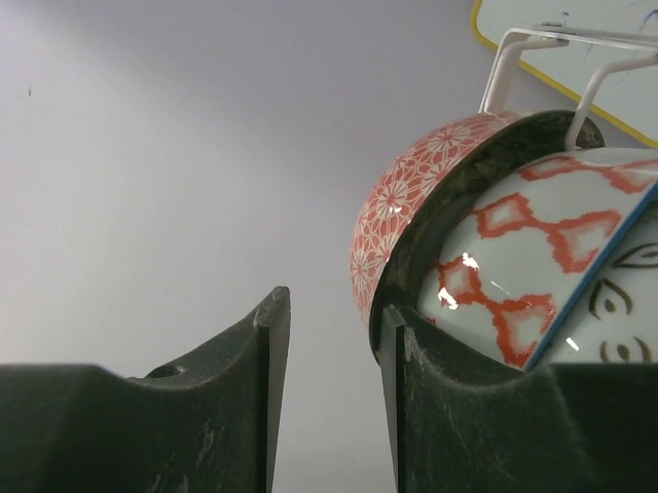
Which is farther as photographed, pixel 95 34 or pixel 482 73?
pixel 95 34

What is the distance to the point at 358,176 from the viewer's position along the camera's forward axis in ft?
1.447

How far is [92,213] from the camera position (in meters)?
0.506

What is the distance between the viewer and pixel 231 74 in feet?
1.446

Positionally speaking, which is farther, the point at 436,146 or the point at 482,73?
the point at 482,73

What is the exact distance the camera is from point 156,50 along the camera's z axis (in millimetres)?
448

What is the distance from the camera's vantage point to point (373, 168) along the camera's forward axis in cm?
43.6

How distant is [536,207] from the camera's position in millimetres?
100

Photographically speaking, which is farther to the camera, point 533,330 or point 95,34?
point 95,34

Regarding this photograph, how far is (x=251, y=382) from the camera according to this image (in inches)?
3.16

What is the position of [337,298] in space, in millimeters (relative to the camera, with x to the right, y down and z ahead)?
(2, 55, 477)

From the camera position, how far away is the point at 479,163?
4.75 inches

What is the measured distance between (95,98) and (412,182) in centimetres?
49.0

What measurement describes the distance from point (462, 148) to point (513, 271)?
0.149ft

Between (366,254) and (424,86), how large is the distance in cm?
33.0

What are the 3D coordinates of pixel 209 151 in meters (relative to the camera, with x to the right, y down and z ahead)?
(-0.146, -0.116, 0.464)

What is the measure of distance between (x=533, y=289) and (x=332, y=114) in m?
0.378

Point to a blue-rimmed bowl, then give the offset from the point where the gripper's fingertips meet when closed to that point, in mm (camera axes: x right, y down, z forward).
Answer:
(617, 298), offset (58, -6, -69)
